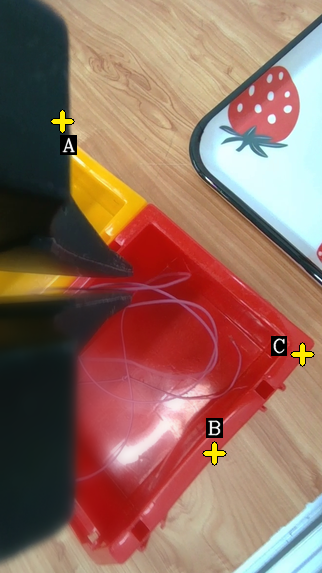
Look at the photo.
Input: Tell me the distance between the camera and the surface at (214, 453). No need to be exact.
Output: It's roughly 6 inches from the lens.
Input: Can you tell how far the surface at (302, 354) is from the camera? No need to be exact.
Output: Approximately 6 inches.
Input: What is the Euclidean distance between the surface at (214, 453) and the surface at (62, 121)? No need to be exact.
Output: That's roughly 6 inches.
